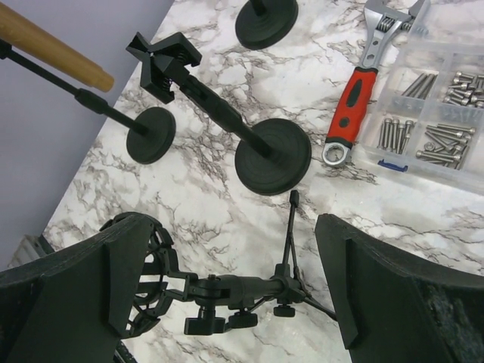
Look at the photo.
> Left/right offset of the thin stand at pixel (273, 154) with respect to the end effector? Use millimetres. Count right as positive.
47
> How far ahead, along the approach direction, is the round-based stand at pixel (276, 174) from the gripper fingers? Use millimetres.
178
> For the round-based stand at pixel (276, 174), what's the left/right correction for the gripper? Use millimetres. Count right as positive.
50
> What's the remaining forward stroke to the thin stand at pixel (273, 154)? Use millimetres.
202
